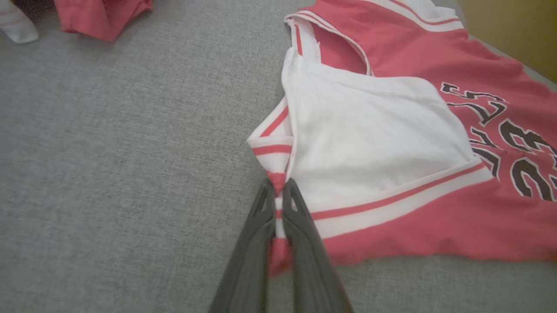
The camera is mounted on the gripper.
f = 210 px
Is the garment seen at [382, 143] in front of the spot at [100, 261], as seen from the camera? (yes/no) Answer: No.
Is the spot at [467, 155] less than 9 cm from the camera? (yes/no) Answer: No.
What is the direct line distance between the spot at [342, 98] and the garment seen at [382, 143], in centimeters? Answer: 3.8 cm.
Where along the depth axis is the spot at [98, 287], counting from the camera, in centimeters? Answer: 8.8 cm.
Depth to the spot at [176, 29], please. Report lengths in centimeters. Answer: 14.5 cm.
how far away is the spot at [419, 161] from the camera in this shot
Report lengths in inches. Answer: 4.9 in.
